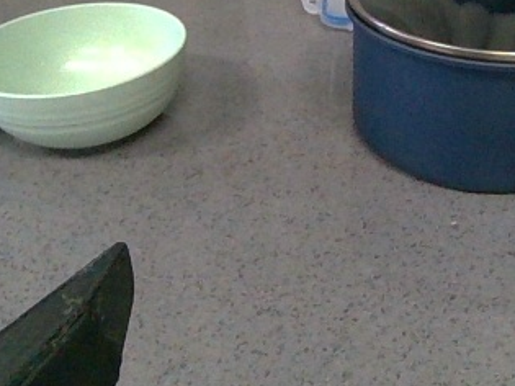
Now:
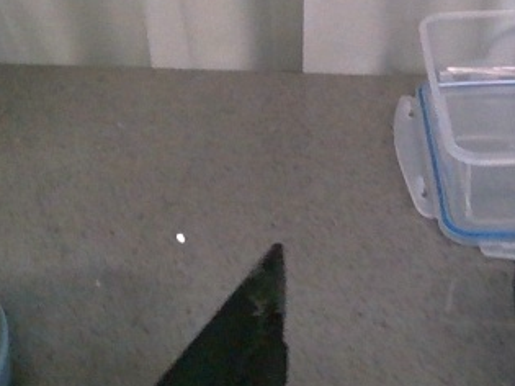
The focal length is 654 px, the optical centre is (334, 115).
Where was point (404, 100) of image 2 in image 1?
out of view
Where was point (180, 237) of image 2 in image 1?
hidden
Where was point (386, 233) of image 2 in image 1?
[280, 25]
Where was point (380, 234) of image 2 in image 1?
[275, 26]
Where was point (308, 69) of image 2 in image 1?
out of view
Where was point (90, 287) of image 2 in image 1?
hidden
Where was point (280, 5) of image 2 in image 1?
out of view
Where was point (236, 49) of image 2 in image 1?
out of view
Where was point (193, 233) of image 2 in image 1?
hidden
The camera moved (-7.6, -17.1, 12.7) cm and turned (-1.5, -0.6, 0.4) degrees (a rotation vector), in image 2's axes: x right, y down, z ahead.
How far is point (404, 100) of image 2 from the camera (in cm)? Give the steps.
In image 1: out of view, so can't triangulate
Depth ~ 56.0 cm
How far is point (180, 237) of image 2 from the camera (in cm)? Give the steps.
In image 1: hidden, so can't triangulate
Depth ~ 43.7 cm
